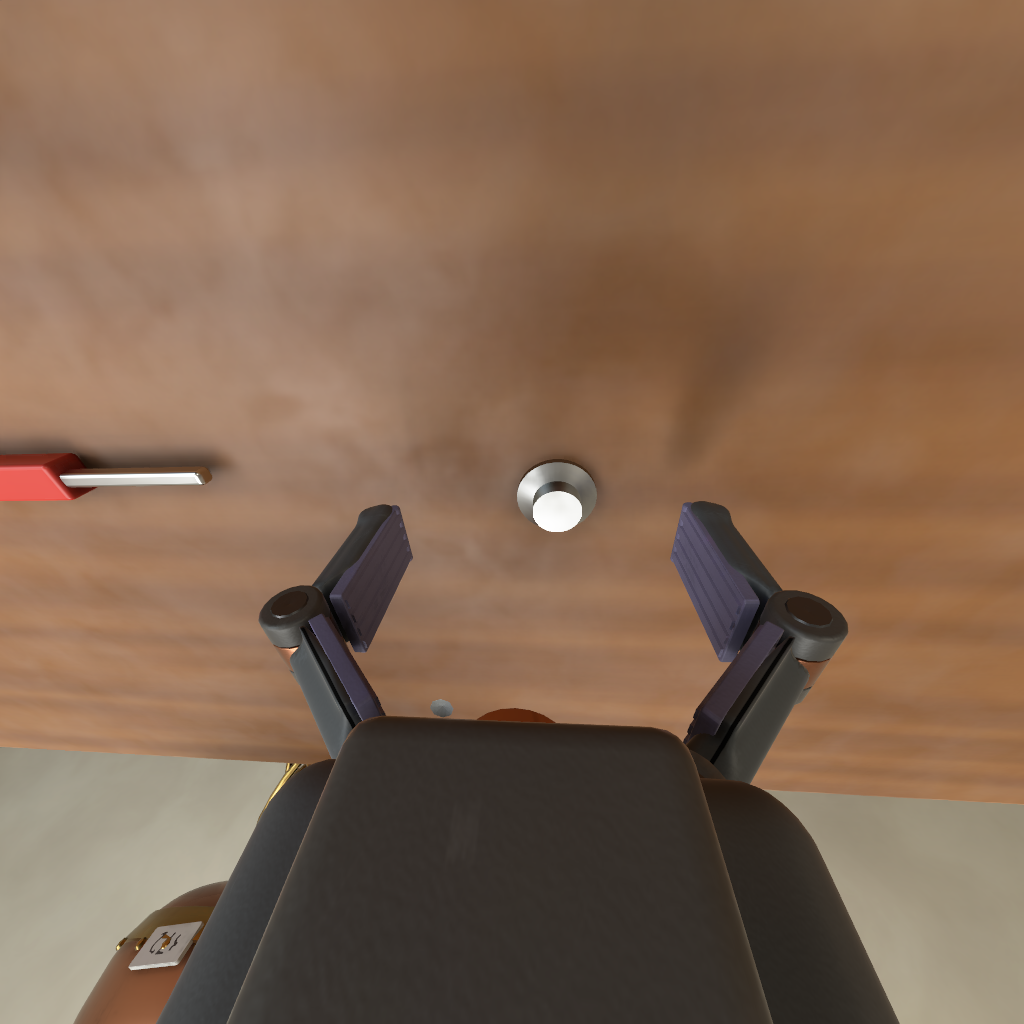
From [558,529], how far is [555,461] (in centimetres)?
2.8

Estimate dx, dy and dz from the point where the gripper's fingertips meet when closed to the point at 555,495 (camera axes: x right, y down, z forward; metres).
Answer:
(0.008, -0.013, 0.012)

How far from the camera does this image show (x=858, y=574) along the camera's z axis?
0.18 metres

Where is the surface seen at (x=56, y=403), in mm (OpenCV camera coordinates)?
(-189, -45, 156)

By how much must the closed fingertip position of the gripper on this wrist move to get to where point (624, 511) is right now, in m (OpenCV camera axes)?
(0.041, -0.007, 0.030)

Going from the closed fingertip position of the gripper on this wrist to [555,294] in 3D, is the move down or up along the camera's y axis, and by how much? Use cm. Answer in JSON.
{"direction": "up", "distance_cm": 7.7}

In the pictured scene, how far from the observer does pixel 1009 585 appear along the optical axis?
0.17m

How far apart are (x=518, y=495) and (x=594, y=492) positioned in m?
0.03

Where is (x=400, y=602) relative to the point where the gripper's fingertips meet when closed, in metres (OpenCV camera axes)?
(-0.072, 0.044, 0.075)

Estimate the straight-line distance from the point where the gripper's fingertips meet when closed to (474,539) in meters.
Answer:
0.05

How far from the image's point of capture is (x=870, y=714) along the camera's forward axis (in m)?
0.24

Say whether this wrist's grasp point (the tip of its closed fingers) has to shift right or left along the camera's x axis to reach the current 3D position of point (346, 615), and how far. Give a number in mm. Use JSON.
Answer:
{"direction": "left", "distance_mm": 54}

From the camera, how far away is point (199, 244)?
4.74 inches

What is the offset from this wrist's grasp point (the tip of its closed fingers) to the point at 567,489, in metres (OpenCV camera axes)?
(0.013, -0.016, 0.013)

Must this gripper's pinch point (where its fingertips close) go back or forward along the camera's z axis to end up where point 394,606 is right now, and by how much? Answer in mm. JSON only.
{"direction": "forward", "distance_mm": 77}

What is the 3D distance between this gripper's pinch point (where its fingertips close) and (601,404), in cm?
5.3

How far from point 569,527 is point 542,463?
0.094ft

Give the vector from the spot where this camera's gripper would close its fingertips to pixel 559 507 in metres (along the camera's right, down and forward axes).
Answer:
(0.010, -0.008, 0.015)

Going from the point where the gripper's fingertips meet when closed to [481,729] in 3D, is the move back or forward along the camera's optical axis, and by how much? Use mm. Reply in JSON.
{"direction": "back", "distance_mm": 102}

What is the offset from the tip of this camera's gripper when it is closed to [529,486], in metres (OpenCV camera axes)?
(-0.002, -0.017, 0.021)
